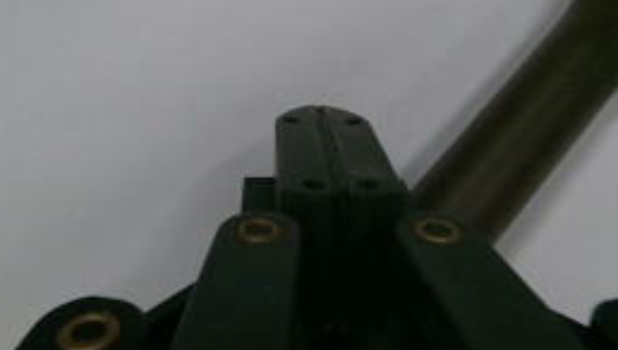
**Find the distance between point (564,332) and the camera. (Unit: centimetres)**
Around 5.6 centimetres.

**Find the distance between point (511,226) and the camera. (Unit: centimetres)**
Around 10.5 centimetres.

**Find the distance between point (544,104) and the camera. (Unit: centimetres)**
Around 9.7 centimetres.

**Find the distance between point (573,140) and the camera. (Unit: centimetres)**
Around 11.0 centimetres.

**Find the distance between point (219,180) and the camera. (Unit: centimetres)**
Around 11.4 centimetres.

